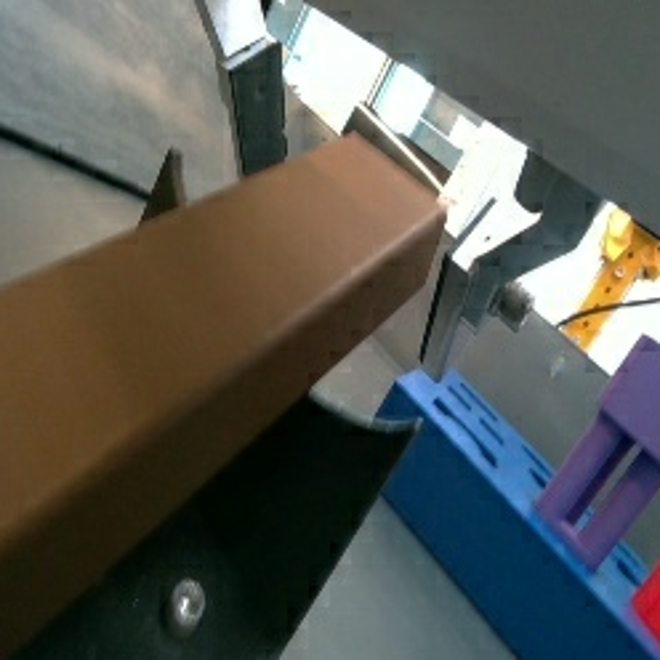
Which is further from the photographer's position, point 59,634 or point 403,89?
point 403,89

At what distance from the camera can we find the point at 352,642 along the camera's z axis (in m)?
0.159

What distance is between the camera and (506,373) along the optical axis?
506mm

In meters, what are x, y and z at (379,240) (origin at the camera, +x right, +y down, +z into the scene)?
(0.015, -0.020, 0.127)

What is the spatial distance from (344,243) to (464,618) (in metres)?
0.184

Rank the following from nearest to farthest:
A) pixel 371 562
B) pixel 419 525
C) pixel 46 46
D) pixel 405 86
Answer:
1. pixel 371 562
2. pixel 419 525
3. pixel 46 46
4. pixel 405 86

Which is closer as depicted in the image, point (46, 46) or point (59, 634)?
point (59, 634)

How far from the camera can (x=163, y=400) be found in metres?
0.082

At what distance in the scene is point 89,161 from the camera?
0.306m

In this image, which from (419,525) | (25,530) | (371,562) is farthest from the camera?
(419,525)

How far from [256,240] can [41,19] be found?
28.7 cm

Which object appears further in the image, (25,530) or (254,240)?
(254,240)

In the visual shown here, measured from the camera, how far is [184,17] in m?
0.422

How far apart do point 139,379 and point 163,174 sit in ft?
0.304

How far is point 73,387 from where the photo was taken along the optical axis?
7.9cm

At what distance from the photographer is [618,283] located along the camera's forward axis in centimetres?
51.5

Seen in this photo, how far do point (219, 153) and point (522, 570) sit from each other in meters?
0.397

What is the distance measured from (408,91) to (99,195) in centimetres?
223.4

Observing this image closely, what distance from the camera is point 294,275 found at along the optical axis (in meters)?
0.111

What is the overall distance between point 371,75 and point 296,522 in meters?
2.515

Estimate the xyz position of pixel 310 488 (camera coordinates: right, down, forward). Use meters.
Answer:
(-0.006, 0.035, 0.124)

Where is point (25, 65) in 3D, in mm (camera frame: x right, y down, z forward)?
(-204, -133, 272)

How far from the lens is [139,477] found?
0.266 feet
